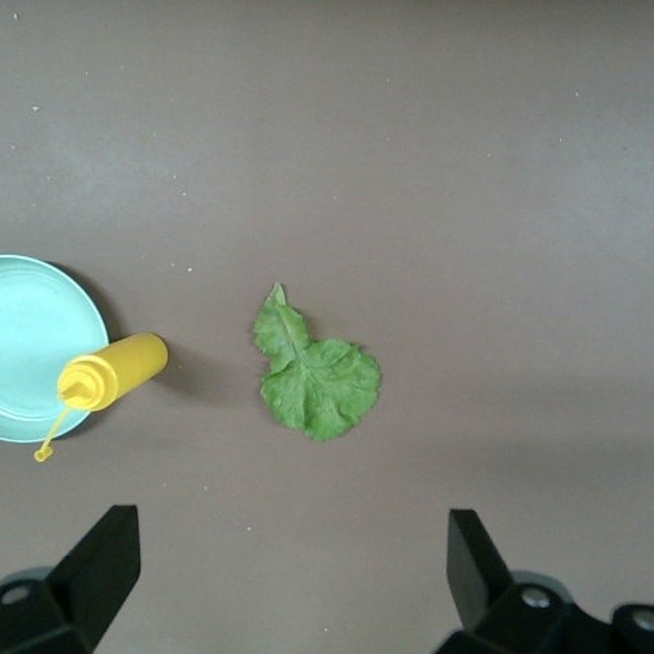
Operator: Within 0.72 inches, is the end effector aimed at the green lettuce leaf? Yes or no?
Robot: No
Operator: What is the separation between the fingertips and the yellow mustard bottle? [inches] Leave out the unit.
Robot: 12.1
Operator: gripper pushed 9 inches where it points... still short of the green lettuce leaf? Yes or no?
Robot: Yes
